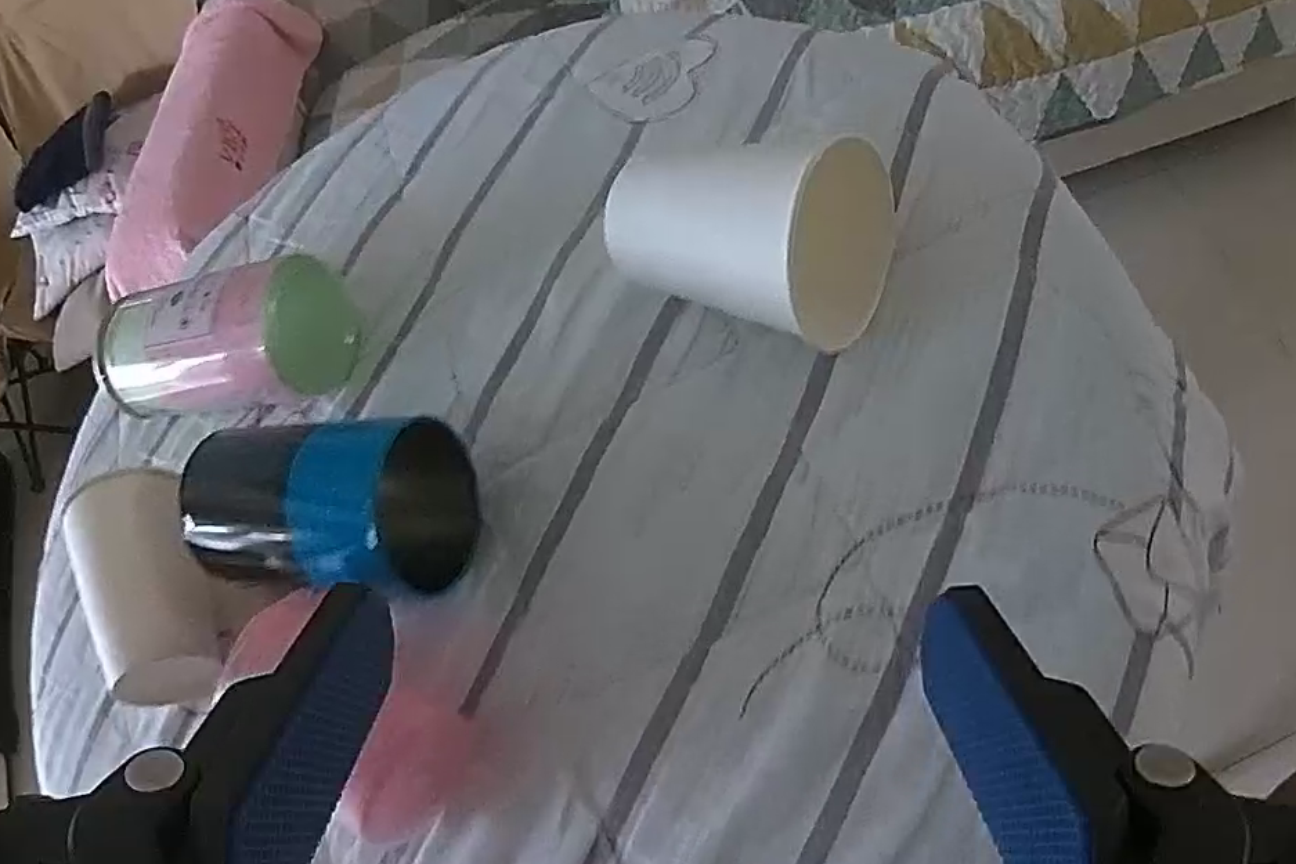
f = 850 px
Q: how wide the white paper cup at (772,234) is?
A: 5.8 centimetres.
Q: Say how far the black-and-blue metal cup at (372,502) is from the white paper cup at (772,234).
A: 15.1 centimetres.
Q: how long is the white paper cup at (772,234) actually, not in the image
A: 9.9 centimetres.
